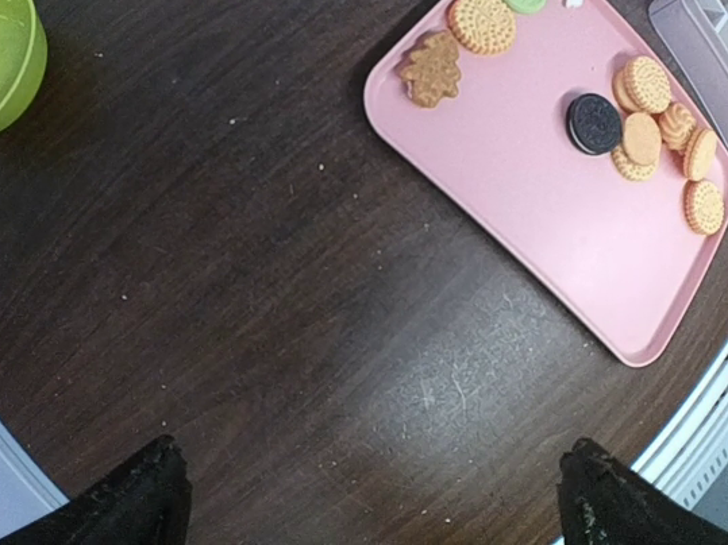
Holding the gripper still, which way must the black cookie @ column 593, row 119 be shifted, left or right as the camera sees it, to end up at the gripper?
left
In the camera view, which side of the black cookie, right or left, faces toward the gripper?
left
